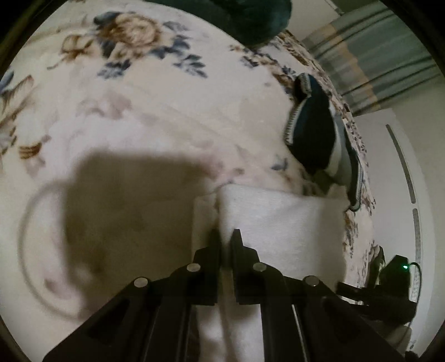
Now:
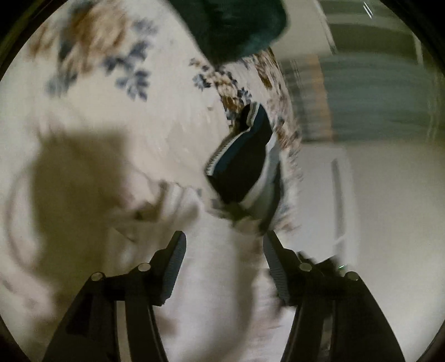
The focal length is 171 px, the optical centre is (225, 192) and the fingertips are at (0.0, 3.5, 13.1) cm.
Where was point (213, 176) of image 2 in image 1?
[293, 144]
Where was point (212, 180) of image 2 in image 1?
[293, 150]
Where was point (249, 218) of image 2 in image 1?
[336, 185]
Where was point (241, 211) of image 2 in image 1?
[328, 179]
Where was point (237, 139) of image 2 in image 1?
[303, 106]
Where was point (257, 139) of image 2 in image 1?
[320, 103]
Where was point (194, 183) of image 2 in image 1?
[279, 152]
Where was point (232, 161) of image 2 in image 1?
[305, 128]
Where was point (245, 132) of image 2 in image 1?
[308, 99]
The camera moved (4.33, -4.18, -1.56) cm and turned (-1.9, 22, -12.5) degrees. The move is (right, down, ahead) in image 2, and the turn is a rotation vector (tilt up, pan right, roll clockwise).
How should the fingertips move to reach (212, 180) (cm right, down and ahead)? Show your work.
In image 1: (293, 150)
Lens distortion: too large to triangulate
Depth ≈ 27.6 cm
Right of the camera = (x - centre x) × depth / focal length = (212 - 225) × 27.6 / 171 = -2.1 cm
Down from the camera = (y - centre y) × depth / focal length = (180 - 192) × 27.6 / 171 = -1.9 cm
From the fingertips = (right, down, depth) - fingertips = (-2.1, -1.9, 27.6) - (0.0, 3.5, 13.1) = (-2.1, -5.4, 14.5) cm
Between the fingers? no
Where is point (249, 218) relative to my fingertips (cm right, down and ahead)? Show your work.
In image 1: (336, 185)
Lens distortion: too large to triangulate
Depth ≈ 33.9 cm
Right of the camera = (x - centre x) × depth / focal length = (249 - 225) × 33.9 / 171 = 4.8 cm
Down from the camera = (y - centre y) × depth / focal length = (218 - 192) × 33.9 / 171 = 5.2 cm
From the fingertips = (right, down, depth) - fingertips = (4.8, 5.2, 33.9) - (0.0, 3.5, 13.1) = (4.8, 1.7, 20.8) cm
Between the fingers? no
